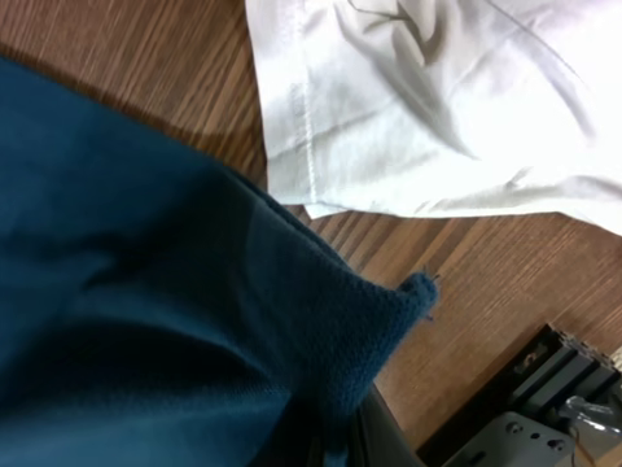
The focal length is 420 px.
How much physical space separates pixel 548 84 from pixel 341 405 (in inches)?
6.28

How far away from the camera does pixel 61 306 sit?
0.23 metres

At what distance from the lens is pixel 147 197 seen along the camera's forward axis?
21.4cm

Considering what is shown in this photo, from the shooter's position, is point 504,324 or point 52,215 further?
point 504,324

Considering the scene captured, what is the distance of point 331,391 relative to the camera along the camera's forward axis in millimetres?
77

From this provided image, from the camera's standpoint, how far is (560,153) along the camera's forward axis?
7.21 inches

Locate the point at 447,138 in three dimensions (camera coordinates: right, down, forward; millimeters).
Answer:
(61, -42, 182)

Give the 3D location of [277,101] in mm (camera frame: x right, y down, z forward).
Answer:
(-14, -57, 182)

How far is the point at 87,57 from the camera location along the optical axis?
7.21 inches

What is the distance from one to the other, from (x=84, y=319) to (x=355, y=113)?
0.577 feet

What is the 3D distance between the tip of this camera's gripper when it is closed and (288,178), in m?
0.12

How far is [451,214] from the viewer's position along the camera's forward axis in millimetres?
201

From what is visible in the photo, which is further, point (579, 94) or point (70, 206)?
point (70, 206)

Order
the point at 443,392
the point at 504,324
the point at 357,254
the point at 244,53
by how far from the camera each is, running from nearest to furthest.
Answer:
the point at 244,53
the point at 357,254
the point at 504,324
the point at 443,392

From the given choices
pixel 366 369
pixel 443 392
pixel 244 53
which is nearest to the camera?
pixel 366 369

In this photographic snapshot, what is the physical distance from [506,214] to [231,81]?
151mm

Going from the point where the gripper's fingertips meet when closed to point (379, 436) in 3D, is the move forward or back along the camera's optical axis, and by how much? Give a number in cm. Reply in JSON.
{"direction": "back", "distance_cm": 3.3}

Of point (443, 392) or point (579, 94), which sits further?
point (443, 392)

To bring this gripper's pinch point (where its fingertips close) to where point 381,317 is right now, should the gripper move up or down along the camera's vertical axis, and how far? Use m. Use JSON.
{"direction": "up", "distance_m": 0.018}

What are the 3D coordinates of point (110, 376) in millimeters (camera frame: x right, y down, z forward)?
(-101, 73, 221)

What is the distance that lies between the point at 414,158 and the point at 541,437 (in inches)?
8.01

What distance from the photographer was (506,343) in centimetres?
25.5

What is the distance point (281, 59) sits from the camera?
0.17 metres

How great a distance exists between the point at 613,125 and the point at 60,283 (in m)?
0.28

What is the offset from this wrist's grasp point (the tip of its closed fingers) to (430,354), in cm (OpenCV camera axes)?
(6.9, 4.2, 16.6)

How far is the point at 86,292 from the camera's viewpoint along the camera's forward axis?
0.23 metres

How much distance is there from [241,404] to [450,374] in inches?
5.63
